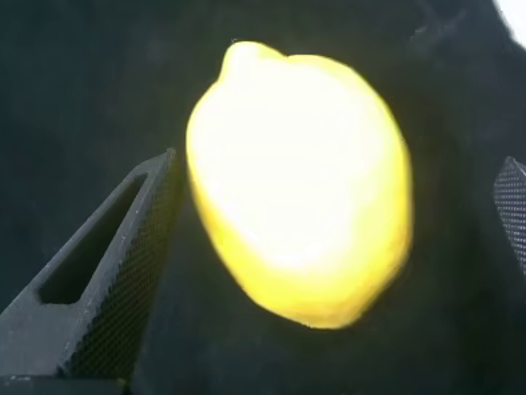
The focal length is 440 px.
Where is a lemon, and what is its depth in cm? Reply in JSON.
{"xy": [302, 187], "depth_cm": 10.4}
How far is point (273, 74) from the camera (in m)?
0.110
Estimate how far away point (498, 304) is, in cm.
15.5
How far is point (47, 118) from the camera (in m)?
0.176
